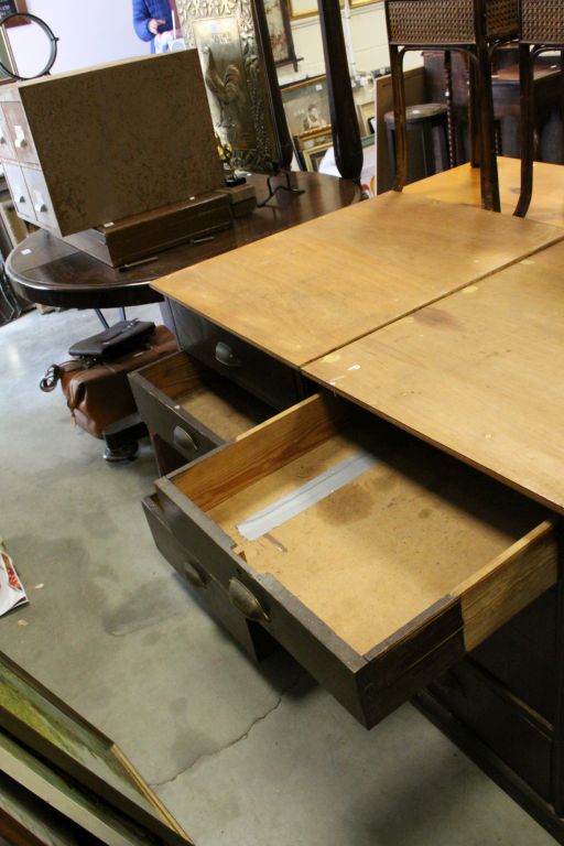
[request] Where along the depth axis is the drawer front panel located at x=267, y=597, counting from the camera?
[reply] 161.2 cm.
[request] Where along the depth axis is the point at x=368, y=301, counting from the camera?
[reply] 194.9 cm.
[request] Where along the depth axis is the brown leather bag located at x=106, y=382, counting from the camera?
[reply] 289.8 cm.
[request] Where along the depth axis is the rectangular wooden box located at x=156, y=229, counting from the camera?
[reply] 257.6 cm.
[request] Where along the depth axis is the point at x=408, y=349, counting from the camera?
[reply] 180.7 cm.
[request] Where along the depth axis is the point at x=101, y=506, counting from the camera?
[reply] 281.0 cm.
